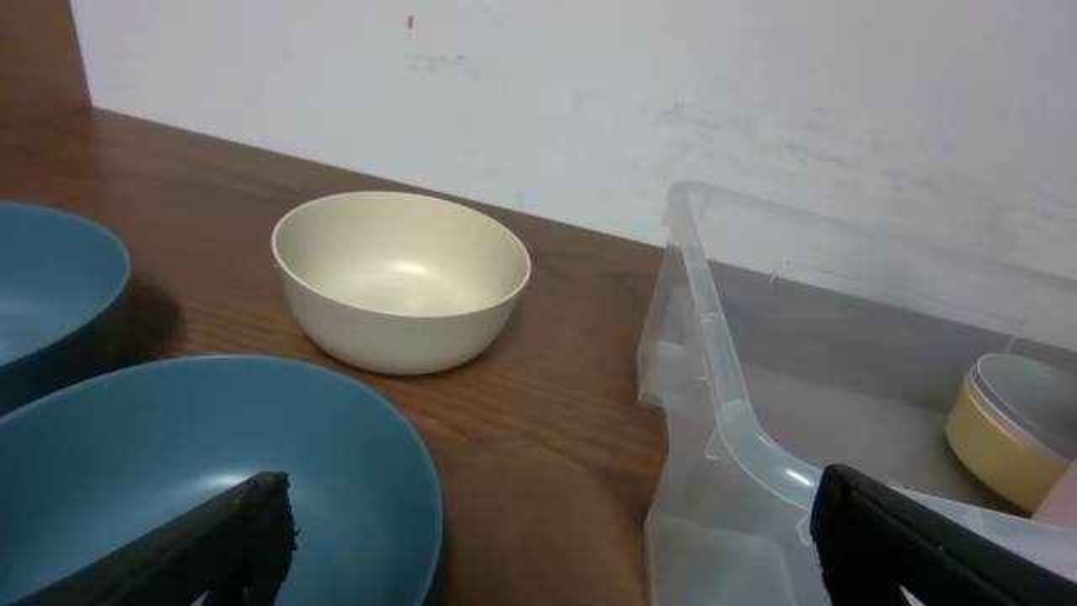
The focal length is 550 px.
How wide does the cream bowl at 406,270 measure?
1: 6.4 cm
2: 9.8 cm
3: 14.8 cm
3
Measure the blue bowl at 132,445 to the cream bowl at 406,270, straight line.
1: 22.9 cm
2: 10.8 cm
1
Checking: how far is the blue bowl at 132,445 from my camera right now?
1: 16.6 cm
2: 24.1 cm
2
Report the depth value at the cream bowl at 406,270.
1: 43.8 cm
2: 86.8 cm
1
